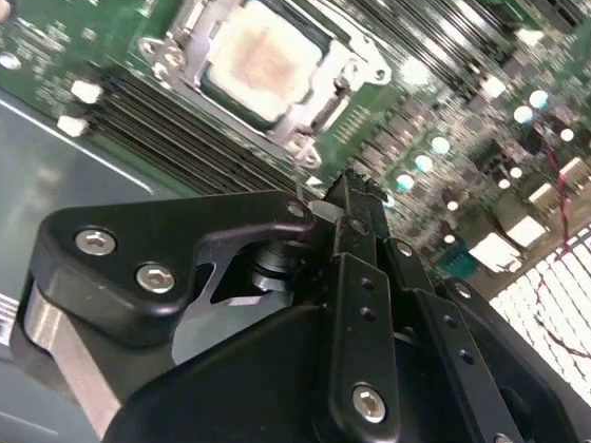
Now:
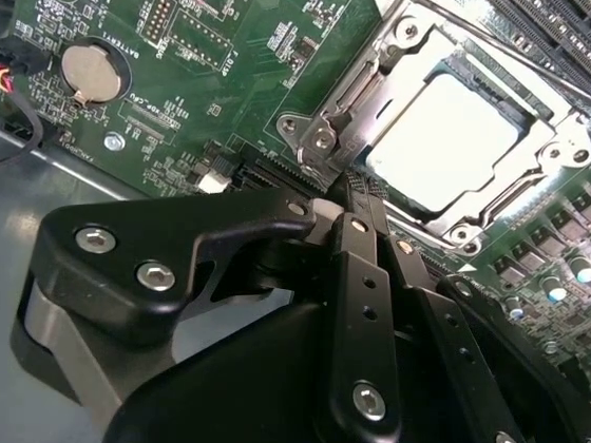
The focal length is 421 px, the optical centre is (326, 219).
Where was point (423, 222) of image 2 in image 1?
[264, 133]
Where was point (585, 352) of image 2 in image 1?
[430, 266]
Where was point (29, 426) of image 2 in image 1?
out of view
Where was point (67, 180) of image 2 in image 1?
out of view
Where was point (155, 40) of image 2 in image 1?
out of view
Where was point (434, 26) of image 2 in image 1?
out of view
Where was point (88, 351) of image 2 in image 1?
on the gripper
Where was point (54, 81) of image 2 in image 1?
out of view
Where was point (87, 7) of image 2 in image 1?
out of view
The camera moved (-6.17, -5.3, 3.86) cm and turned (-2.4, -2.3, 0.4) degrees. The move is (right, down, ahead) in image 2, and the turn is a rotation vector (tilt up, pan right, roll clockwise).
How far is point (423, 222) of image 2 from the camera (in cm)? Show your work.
Same point in image 1: (264, 133)
Lens distortion: small
With the camera's turn undone = (264, 133) rotated by (2.4, 2.3, -0.4) degrees = (280, 115)
Parallax in x = 280 − 423 = -143 px
Pixels from centre = 280 − 326 = -46 px
Depth = (focal length × move right − pixels from centre × move ahead) ÷ parallax = (421 × (-6.17) − (-46) × 3.86) ÷ (-143) = (-2597.57 − (-177.56)) ÷ (-143) = -2420.01 ÷ (-143) = 16.9 cm
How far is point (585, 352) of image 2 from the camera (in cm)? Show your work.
Same point in image 1: (430, 266)
Lens distortion: small
With the camera's turn undone = (430, 266) rotated by (2.4, 2.3, -0.4) degrees = (448, 248)
Parallax in x = 448 − 585 = -137 px
Pixels from centre = 448 − 326 = 122 px
Depth = (focal length × move right − pixels from centre × move ahead) ÷ parallax = (421 × (-6.17) − 122 × 3.86) ÷ (-137) = (-2597.57 − 470.92) ÷ (-137) = -3068.49 ÷ (-137) = 22.4 cm
